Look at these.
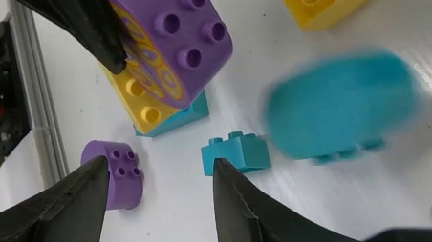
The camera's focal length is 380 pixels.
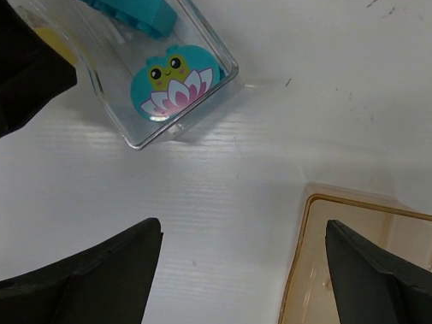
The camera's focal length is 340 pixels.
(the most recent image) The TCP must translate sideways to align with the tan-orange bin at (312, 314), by 5.3 centimetres right.
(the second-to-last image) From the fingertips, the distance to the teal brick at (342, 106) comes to 8.8 centimetres.
